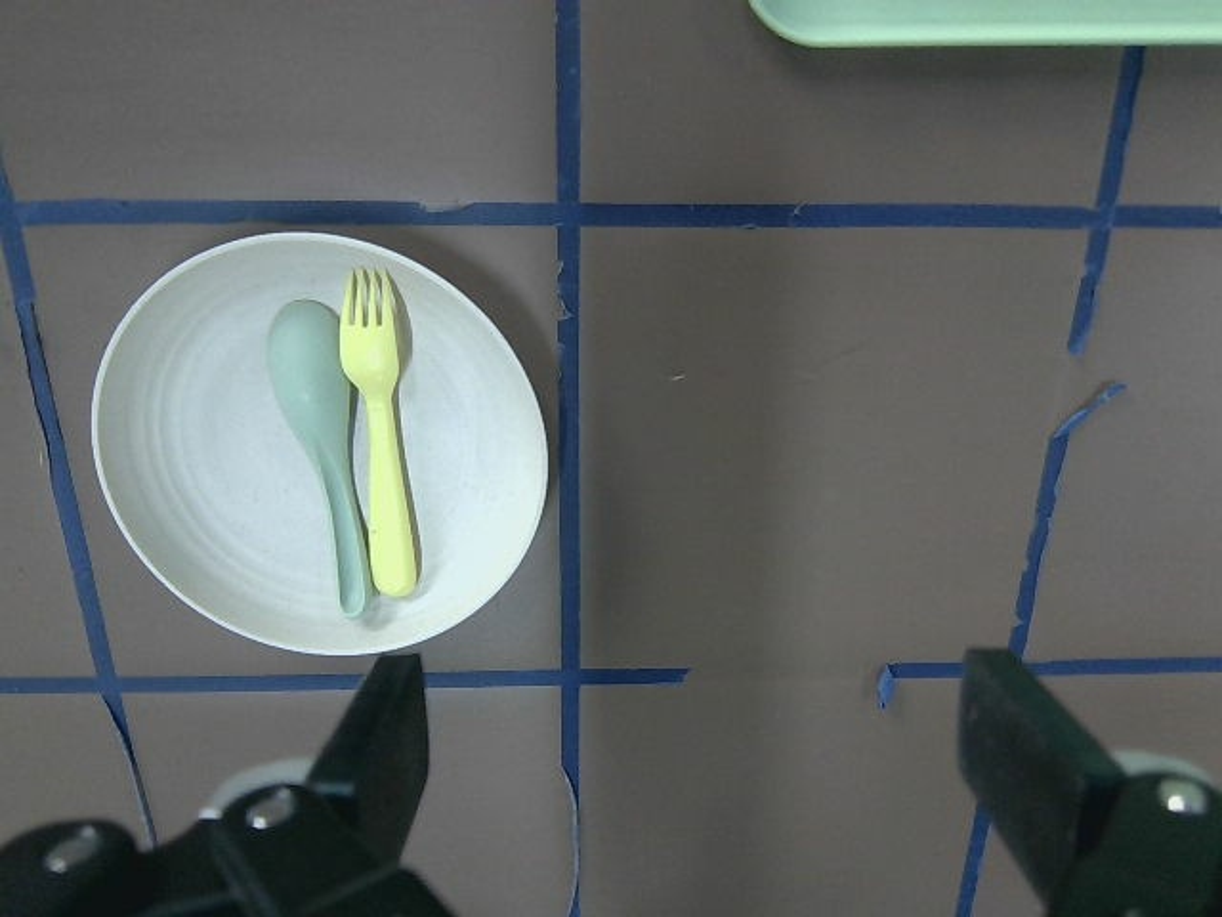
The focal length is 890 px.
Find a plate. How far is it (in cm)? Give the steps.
Location: (210, 486)
Edge pixels: (92, 444), (545, 444)
Apparent span = 545 - 92 = 453 px
True span ≈ 19.9 cm
Depth = focal length * true span / apparent span = 890 * 19.9 / 453 = 39.1 cm
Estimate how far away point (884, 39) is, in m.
0.36
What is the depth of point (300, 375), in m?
0.40
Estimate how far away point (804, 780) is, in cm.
50.1
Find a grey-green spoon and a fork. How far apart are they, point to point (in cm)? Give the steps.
Grey-green spoon: at (312, 386), depth ≈ 39.9 cm
Fork: at (367, 329), depth ≈ 38.9 cm
Gap across the image ≈ 3.7 cm
Depth gap = 39.9 - 38.9 = 1.0 cm
Straight-line distance = sqrt(gap across the image^2 + depth gap^2) = sqrt(3.7^2 + 1.0^2) = 3.8 cm
